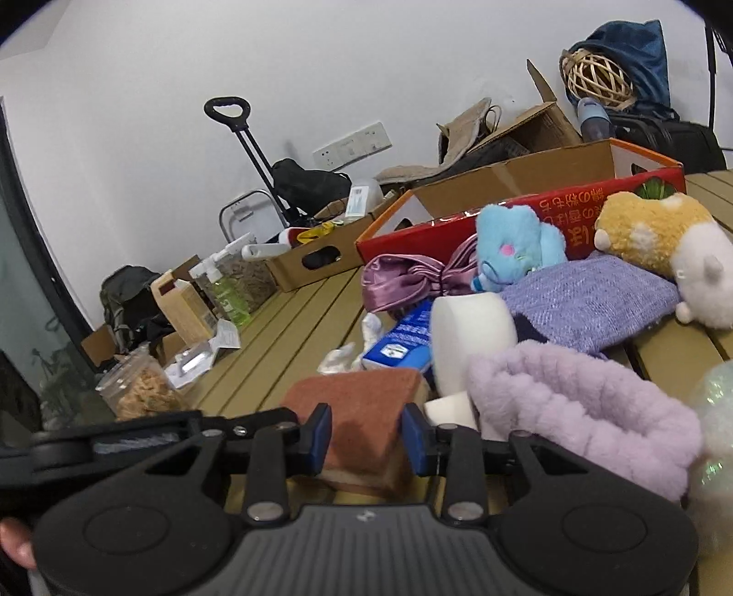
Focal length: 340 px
Query: Pixel (325, 52) is how far from pixel (146, 286), in m? Number only.
Result: 1.201
Query: camera to pixel (113, 376) distance pls
Report lengths in m. Number only.
Result: 0.319
Query: What's the camera's distance to pixel (536, 179), in m? Number only.
Result: 0.406
